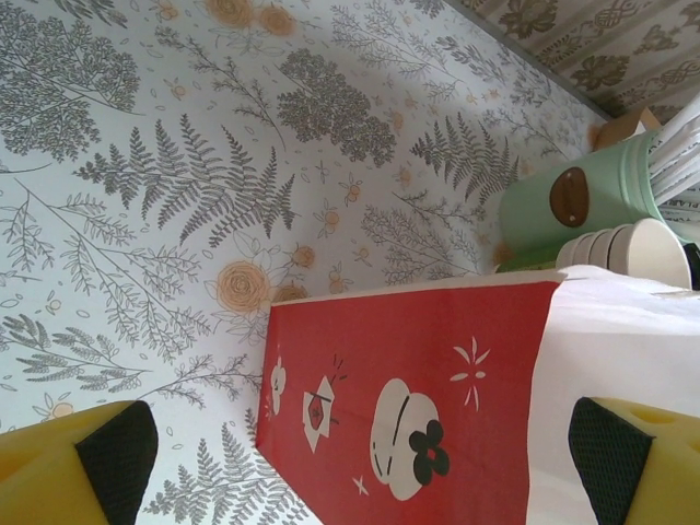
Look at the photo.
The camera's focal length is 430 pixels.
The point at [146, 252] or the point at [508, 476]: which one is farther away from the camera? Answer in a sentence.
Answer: Depth comparison of the point at [146, 252] and the point at [508, 476]: the farther is the point at [146, 252].
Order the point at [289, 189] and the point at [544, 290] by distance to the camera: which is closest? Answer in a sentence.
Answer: The point at [289, 189] and the point at [544, 290] differ in depth, and the closer of them is the point at [544, 290].
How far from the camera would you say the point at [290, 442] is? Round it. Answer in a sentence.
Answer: As far as I can tell, the point at [290, 442] is 10 inches from the camera.
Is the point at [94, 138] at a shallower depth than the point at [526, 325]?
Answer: no
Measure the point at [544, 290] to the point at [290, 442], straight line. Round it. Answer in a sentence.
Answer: As the crow flies, the point at [544, 290] to the point at [290, 442] is 8 inches.
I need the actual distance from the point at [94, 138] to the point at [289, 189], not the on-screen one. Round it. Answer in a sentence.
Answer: The actual distance between the point at [94, 138] and the point at [289, 189] is close to 6 inches.
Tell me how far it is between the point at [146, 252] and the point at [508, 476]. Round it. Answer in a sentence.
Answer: The segment joining the point at [146, 252] and the point at [508, 476] has a length of 11 inches.
